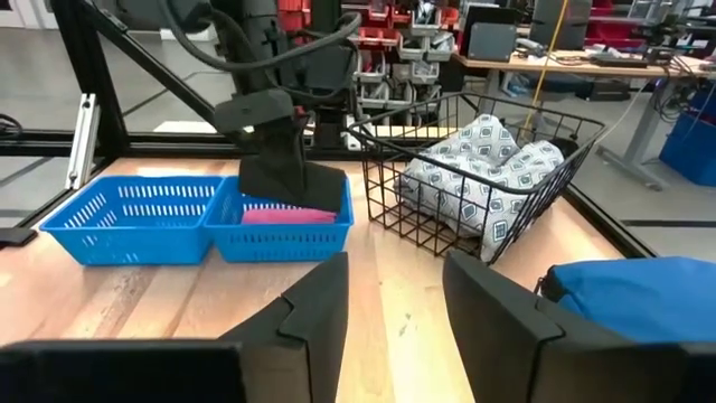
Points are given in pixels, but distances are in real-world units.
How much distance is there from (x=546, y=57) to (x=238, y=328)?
2.68m

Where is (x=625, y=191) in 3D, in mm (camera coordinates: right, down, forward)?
(1788, -67, 2391)

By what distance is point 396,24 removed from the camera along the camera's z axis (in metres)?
2.08

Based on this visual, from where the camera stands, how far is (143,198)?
1.453 feet

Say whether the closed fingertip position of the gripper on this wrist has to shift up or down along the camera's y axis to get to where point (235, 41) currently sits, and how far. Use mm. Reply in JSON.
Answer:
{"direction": "up", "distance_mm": 149}

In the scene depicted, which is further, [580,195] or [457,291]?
[580,195]

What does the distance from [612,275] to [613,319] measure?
4.3 centimetres

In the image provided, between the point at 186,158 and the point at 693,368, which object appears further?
the point at 186,158

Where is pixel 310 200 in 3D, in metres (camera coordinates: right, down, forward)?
(-0.052, -0.001, 0.376)

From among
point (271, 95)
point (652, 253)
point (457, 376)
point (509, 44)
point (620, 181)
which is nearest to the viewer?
point (271, 95)

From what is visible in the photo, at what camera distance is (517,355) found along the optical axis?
6.4cm

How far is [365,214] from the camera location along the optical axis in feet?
1.61

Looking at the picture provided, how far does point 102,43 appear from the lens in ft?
1.75

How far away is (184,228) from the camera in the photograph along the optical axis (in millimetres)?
348

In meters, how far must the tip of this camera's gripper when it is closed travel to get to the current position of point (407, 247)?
0.33

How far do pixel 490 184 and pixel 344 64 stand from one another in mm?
179

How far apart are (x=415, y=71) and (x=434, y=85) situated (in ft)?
0.57

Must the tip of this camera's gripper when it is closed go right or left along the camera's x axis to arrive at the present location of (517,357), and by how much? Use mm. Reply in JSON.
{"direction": "right", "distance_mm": 18}

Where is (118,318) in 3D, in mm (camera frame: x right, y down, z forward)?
(-221, 106, 323)

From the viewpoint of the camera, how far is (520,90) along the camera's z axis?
3347mm

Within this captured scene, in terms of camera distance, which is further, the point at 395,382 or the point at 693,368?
the point at 395,382

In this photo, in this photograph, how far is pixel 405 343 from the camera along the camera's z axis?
315 mm

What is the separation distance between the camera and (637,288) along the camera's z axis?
0.908 ft

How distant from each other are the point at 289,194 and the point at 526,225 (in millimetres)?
288

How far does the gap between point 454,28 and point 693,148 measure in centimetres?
196.7

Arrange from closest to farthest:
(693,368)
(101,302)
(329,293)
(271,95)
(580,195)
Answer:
(693,368), (329,293), (271,95), (101,302), (580,195)

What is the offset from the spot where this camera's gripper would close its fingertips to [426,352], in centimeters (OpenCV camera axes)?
(4.7, 11.1, 19.9)
